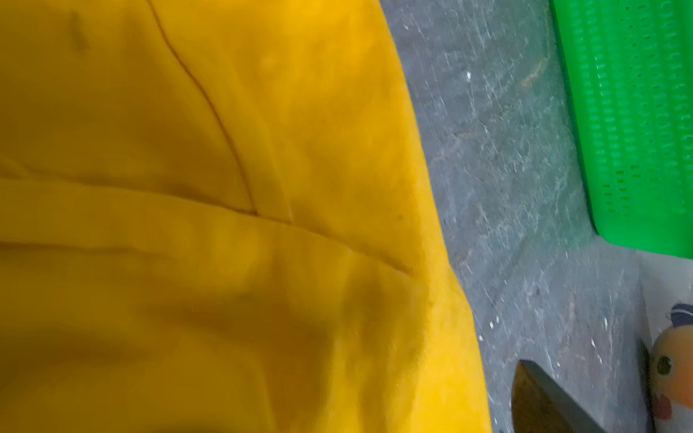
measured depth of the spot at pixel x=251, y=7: 109 millimeters.
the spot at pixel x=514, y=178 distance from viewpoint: 242 millimeters.
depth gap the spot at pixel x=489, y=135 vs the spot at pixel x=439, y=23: 31 millimeters.
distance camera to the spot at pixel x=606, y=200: 329 millimeters.
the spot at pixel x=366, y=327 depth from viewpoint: 123 millimeters.
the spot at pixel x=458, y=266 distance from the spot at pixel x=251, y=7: 141 millimeters.
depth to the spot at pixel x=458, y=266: 189 millimeters.
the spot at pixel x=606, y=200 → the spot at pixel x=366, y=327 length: 309 millimeters.
